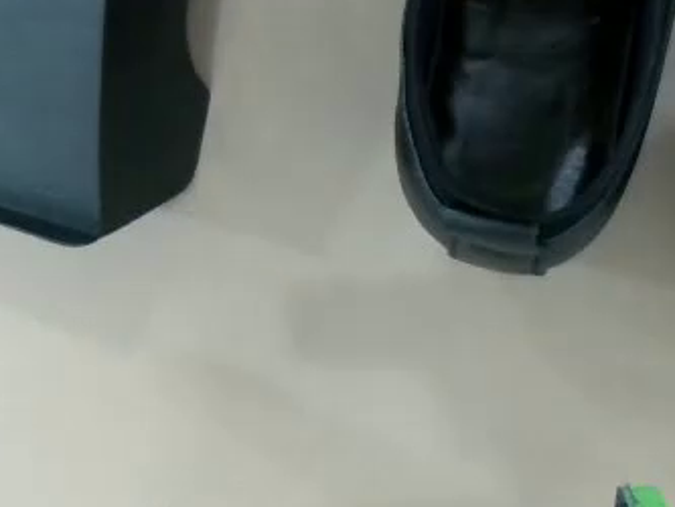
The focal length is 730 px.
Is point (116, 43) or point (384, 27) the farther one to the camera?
point (384, 27)

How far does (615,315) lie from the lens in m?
0.260

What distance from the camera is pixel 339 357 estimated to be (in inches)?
11.59

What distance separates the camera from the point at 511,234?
7.14 inches

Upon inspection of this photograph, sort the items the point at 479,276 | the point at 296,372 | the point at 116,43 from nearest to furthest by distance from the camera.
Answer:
the point at 116,43, the point at 479,276, the point at 296,372

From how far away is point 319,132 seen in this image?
28.3cm

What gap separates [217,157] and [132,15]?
8.1 centimetres

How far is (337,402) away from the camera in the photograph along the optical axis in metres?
0.298

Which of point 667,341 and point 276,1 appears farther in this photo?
point 276,1

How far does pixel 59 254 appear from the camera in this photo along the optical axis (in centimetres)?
32.7

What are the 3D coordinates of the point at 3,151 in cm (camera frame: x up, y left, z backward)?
(4.0, 12.2, -25.0)

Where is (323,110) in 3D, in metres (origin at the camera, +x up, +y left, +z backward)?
(0.055, 0.006, -0.281)

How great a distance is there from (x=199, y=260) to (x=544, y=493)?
173mm

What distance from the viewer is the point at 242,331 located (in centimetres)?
30.5

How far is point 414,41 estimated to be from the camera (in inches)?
7.23

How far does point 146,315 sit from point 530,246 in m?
0.192

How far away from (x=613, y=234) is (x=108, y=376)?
0.230 m
